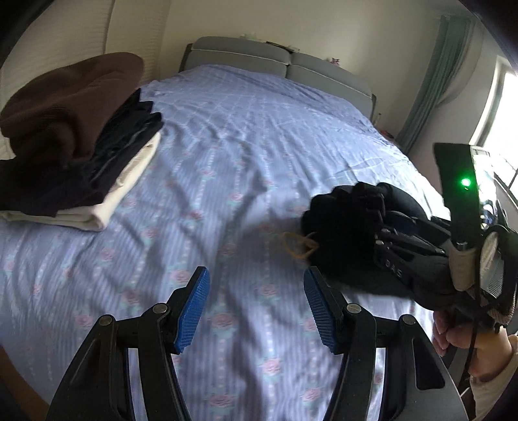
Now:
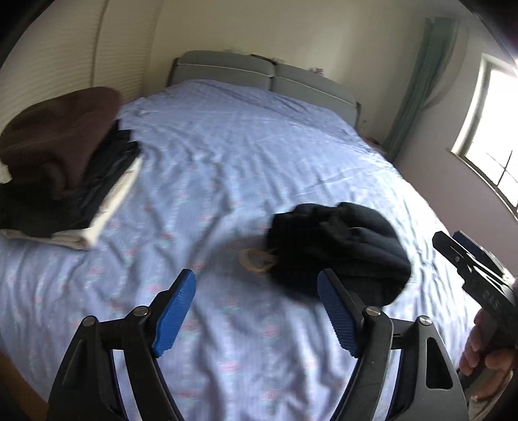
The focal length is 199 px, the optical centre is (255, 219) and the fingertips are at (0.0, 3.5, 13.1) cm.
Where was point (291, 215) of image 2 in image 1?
[331, 196]
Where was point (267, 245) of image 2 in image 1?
[305, 229]
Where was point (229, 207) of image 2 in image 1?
[262, 186]
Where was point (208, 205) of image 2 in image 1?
[238, 183]
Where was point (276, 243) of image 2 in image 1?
[315, 227]
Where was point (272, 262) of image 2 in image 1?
[312, 247]
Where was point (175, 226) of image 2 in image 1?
[202, 204]
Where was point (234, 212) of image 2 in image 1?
[267, 192]
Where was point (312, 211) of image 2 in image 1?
[353, 191]
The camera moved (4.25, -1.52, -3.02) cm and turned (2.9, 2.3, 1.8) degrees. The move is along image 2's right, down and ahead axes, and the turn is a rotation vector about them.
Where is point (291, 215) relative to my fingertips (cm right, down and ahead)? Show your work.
Same point in image 1: (331, 196)
Lens distortion: too large to triangulate
Estimated depth ≈ 28.7 cm
Right of the camera = (x - centre x) * depth / focal length = (291 - 255) * 28.7 / 199 = 5.2 cm
Down from the camera = (y - centre y) * depth / focal length = (215 - 219) * 28.7 / 199 = -0.6 cm
Offset = (right, down, depth) - fingertips = (5.2, -0.6, 28.7) - (0.0, 3.5, 13.1) = (5.2, -4.1, 15.6) cm
Between the fingers? no
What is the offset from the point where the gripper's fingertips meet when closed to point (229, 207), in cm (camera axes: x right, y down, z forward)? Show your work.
Same point in image 1: (262, 186)
Lens distortion: small
Without the rotation = (262, 186) rotated by (-2.9, -2.3, -1.8) degrees = (253, 196)
Shift in x = 253 - 229 = 24 px
Pixels from centre = 253 - 255 = -2 px
Depth = (focal length * move right - pixels from centre * move ahead) / shift = (199 * 4.25 - (-2) * (-3.02)) / 24 = (845.75 - 6.04) / 24 = 839.71 / 24 = 35.0 cm
Right of the camera = (x - centre x) * depth / focal length = (229 - 255) * 35.0 / 199 = -4.6 cm
Down from the camera = (y - centre y) * depth / focal length = (207 - 219) * 35.0 / 199 = -2.1 cm
Offset = (right, down, depth) - fingertips = (-4.6, -2.1, 35.0) - (0.0, 3.5, 13.1) = (-4.6, -5.6, 21.9) cm
Between the fingers? no
